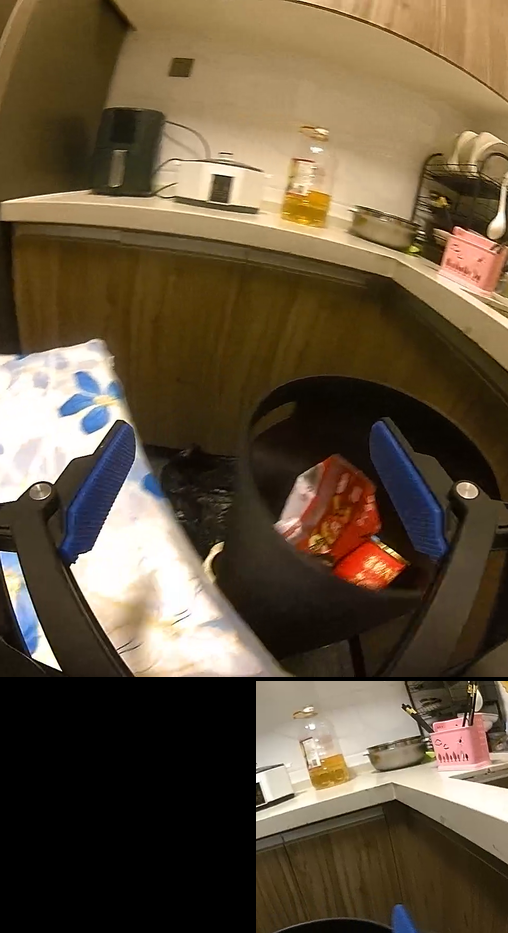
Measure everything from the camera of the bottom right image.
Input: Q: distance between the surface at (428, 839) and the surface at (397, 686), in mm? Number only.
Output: 918
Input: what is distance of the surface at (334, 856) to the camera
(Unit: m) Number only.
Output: 0.746
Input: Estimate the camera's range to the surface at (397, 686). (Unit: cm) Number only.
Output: 125.5
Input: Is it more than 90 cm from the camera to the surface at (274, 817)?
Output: no
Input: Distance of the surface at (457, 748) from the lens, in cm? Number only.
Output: 67.8
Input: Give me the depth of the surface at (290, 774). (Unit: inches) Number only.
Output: 47.1
